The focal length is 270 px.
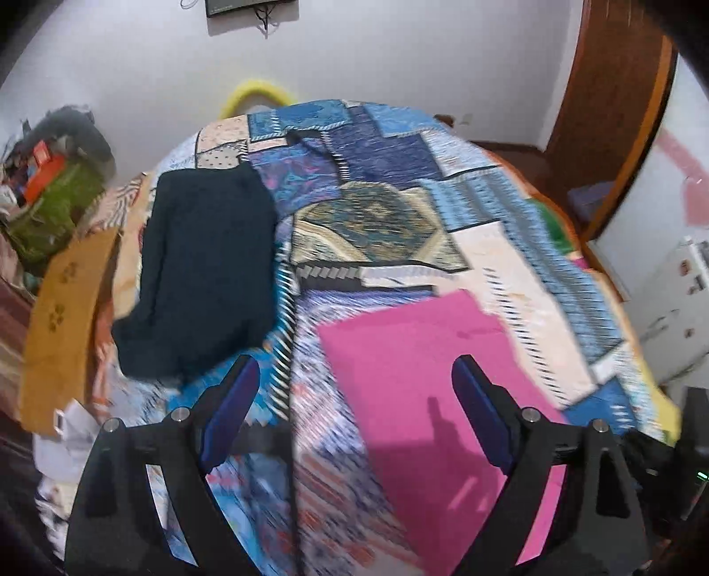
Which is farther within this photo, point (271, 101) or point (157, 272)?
point (271, 101)

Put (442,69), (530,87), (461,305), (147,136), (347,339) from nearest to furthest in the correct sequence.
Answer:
1. (347,339)
2. (461,305)
3. (147,136)
4. (442,69)
5. (530,87)

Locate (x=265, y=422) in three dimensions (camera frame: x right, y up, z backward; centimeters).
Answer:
(-6.6, -10.0, -17.3)

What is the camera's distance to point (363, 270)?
0.304 meters

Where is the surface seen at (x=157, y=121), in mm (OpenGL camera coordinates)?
(-979, 808, -887)

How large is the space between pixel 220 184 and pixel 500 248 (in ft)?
1.408

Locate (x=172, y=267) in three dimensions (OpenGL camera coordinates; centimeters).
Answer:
(-24.1, 2.3, -30.0)

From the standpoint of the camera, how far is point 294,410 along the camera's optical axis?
0.617ft

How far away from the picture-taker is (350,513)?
127 millimetres

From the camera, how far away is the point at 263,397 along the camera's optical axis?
190 mm

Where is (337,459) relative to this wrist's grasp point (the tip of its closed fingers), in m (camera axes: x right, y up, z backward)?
(-0.012, -0.082, -0.025)

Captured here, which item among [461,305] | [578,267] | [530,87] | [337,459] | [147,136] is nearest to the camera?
[337,459]

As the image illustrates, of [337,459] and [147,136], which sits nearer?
[337,459]

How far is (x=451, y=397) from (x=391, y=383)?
4.7 centimetres

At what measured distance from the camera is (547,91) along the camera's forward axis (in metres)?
1.255

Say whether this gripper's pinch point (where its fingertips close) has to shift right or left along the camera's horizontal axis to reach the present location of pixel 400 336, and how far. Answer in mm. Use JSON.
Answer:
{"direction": "right", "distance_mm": 39}

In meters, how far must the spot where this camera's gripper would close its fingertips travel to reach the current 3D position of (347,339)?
0.103

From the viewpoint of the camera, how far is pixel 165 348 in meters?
0.257

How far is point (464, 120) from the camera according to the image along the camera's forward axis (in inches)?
56.36

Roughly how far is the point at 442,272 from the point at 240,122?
0.578 metres

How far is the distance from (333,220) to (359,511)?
0.306 m

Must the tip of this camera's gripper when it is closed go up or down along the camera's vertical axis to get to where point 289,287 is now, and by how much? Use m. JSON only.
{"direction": "up", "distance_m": 0.032}

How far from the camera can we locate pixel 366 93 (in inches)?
46.13

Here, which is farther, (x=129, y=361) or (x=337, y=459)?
(x=129, y=361)

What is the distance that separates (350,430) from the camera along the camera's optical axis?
0.567 feet

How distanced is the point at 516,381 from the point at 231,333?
0.275m

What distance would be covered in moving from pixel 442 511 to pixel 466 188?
47.9 cm
